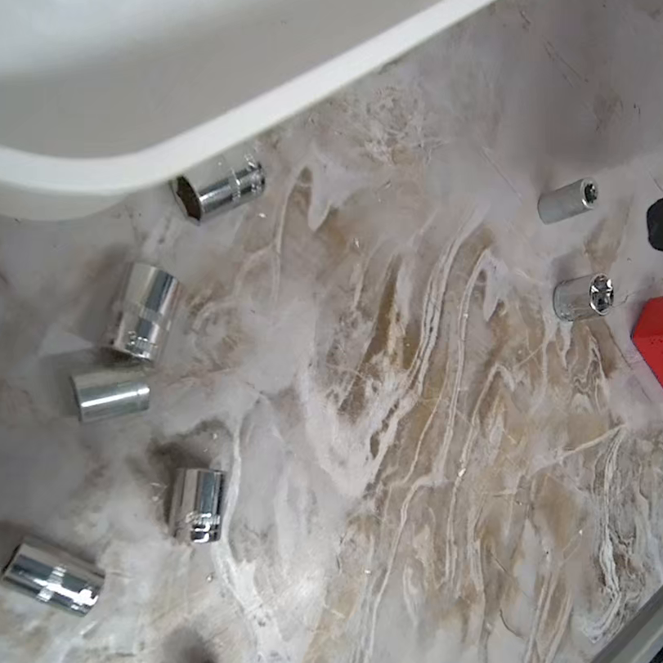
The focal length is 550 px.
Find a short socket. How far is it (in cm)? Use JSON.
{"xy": [146, 307], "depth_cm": 15.9}
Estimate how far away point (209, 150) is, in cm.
11.7
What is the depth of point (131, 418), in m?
0.172
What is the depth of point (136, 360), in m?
0.161
